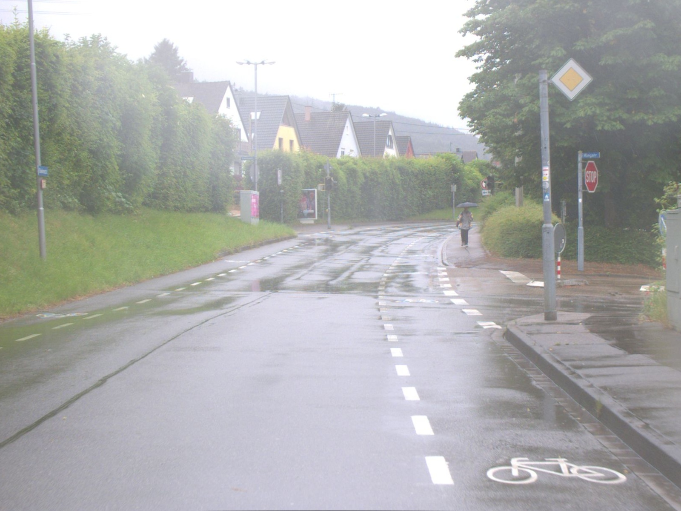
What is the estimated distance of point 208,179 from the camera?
202 feet

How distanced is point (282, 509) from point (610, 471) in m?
2.24

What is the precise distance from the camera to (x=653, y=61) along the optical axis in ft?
136

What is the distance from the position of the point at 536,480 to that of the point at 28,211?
88.4 ft

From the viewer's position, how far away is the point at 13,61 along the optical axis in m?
31.9

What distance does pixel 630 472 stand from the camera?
8908mm

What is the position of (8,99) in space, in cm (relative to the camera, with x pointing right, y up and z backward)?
(-728, 339, -3184)

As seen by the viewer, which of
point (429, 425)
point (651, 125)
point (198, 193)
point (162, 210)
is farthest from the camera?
point (198, 193)

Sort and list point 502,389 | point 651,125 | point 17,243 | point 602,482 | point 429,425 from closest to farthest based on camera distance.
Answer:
point 602,482 < point 429,425 < point 502,389 < point 17,243 < point 651,125

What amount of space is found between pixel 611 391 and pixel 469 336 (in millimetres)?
6738

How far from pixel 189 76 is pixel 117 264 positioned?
2245cm

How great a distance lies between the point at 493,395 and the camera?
12645mm

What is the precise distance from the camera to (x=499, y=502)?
785 centimetres

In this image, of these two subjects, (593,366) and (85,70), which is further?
(85,70)

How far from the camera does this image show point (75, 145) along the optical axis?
39.2 metres

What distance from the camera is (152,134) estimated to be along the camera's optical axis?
161 feet

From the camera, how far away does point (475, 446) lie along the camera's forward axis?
9694mm

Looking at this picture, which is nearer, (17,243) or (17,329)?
(17,329)

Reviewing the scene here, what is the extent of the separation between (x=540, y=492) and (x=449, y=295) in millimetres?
19376

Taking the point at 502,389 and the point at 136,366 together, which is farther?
the point at 136,366

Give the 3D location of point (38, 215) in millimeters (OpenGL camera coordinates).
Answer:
(-7067, 920, -33980)

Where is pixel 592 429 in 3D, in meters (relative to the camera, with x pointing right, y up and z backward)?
(1.82, -1.25, -10.57)

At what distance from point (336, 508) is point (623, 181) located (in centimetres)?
3676
